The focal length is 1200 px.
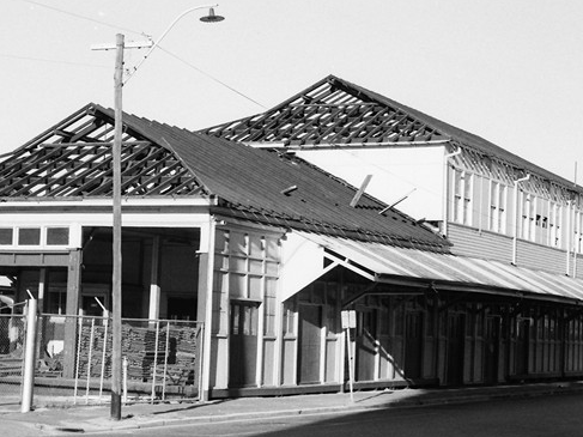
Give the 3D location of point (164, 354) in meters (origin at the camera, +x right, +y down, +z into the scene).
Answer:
(-3.03, 3.26, 28.57)

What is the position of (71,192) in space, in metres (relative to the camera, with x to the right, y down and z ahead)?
(-5.74, -0.69, 31.10)

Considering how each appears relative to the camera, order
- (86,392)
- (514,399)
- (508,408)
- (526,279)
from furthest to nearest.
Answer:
(526,279), (514,399), (508,408), (86,392)

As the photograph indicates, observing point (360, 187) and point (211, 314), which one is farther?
point (360, 187)

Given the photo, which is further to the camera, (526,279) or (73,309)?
(526,279)

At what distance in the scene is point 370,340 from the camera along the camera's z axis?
121 ft

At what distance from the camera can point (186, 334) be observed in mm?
28539

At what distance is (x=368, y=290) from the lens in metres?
33.4

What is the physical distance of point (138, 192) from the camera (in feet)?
99.6

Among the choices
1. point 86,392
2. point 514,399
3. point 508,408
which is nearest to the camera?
point 86,392

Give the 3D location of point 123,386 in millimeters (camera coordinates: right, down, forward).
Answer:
(-3921, 3920, 28004)

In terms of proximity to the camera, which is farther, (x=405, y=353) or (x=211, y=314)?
(x=405, y=353)

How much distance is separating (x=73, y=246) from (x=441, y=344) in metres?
16.0

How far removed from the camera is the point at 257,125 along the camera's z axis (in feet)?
158

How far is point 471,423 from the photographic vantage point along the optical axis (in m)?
25.9

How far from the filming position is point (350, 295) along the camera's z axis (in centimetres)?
3562

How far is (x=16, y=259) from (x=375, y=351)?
11.8 m

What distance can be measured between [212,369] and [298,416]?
307cm

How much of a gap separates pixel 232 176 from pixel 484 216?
16835mm

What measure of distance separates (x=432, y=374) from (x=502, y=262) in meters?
9.23

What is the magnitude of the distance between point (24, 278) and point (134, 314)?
13.7 ft

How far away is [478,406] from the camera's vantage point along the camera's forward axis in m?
32.3

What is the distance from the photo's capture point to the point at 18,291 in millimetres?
38550
